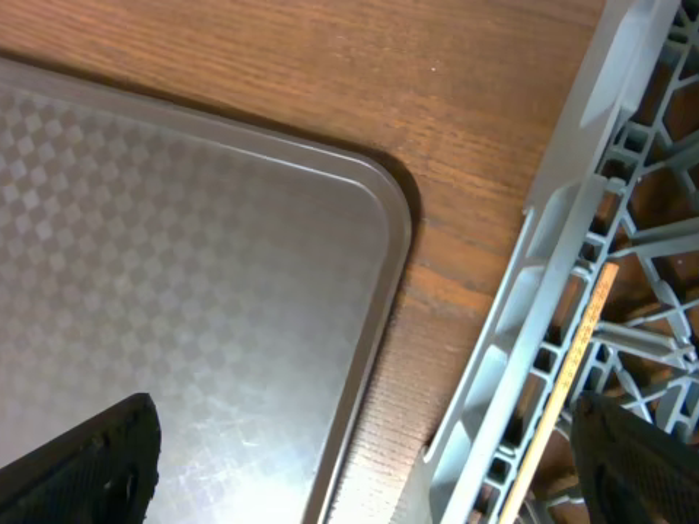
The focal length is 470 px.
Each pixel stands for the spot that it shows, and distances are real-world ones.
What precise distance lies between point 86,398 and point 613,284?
1.127 ft

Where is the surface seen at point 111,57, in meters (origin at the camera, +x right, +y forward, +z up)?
(-0.168, 0.332, 0.144)

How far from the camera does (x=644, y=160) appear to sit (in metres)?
0.262

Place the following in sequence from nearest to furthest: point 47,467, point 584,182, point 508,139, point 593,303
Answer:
point 47,467 → point 584,182 → point 593,303 → point 508,139

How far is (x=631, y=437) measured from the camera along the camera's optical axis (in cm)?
7.5

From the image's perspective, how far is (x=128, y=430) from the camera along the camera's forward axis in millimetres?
84

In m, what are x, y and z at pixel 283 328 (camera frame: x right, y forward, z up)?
(-0.042, 0.301, -0.042)

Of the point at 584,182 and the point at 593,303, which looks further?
the point at 593,303

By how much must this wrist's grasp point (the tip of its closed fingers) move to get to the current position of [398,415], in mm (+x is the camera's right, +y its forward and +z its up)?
(29, 193, -59)

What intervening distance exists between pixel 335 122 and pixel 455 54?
0.086 m

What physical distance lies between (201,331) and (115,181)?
12.0 centimetres

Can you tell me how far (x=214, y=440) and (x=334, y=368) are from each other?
92 millimetres

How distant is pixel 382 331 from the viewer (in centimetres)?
28.8

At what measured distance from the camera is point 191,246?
0.313 metres

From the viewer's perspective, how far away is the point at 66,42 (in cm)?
33.8

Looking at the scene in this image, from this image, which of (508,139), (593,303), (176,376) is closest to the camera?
(593,303)

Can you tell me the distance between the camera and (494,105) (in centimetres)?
28.8

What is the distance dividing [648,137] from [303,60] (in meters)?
0.212

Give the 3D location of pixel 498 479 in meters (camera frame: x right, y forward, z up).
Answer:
(0.084, 0.263, -0.122)

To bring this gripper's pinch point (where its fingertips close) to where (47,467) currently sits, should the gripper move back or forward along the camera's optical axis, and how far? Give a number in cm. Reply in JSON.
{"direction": "back", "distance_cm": 3.1}

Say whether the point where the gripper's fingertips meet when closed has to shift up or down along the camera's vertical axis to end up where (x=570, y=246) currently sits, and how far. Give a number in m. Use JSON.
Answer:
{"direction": "up", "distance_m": 0.040}

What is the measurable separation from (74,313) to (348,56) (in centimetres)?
25.3

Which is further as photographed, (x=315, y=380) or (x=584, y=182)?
(x=315, y=380)

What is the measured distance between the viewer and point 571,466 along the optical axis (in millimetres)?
271

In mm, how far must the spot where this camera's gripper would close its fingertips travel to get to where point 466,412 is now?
144

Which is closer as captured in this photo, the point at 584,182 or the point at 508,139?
the point at 584,182

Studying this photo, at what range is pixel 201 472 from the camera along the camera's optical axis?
305 millimetres
